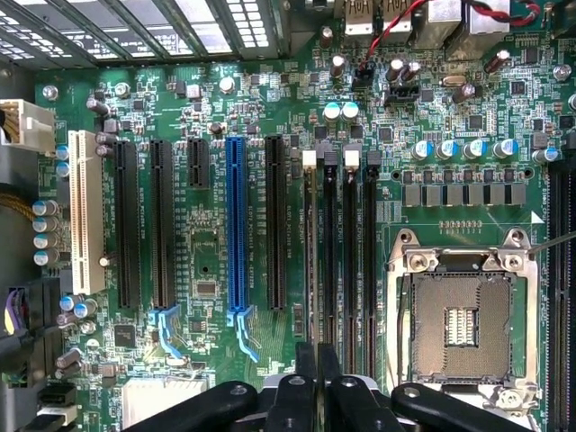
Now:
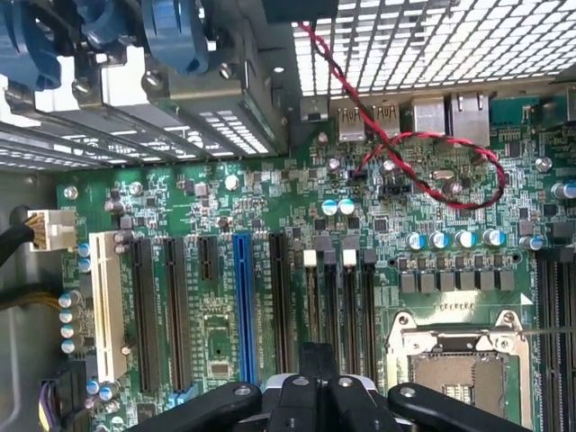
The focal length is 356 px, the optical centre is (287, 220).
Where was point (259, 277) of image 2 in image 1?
[253, 188]
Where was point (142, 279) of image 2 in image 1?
[125, 185]
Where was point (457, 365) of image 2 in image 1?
[462, 286]
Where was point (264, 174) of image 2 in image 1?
[262, 77]
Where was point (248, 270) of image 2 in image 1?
[241, 177]
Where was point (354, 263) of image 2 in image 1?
[356, 167]
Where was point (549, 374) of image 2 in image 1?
[558, 296]
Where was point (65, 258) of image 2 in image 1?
[41, 165]
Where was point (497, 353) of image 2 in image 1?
[504, 273]
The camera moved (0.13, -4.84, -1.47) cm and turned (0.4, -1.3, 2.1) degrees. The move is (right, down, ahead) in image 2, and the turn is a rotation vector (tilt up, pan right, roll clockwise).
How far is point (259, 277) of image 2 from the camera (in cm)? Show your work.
Match in image 1: (253, 188)
Lens distortion: small
With the camera's turn undone = (253, 188) rotated by (-0.4, 1.3, -2.1) degrees = (260, 192)
Shift in y = 192 - 277 = -85 px
Pixels from centre = 192 - 220 = -28 px
Depth = (focal length · move down - pixels from centre · move ahead) / shift = (356 · (-4.84) - (-28) · (-1.47)) / (-85) = (-1723.04 - 41.16) / (-85) = -1764.2 / (-85) = 20.8 cm
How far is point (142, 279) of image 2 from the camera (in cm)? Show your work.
Match in image 1: (125, 185)
Lens distortion: small
With the camera's turn undone = (125, 185) rotated by (-0.4, 1.3, -2.1) degrees = (134, 194)
Shift in y = 194 - 279 = -85 px
Pixels from centre = 194 - 220 = -26 px
Depth = (focal length · move down - pixels from centre · move ahead) / shift = (356 · (-4.84) - (-26) · (-1.47)) / (-85) = (-1723.04 - 38.22) / (-85) = -1761.26 / (-85) = 20.7 cm
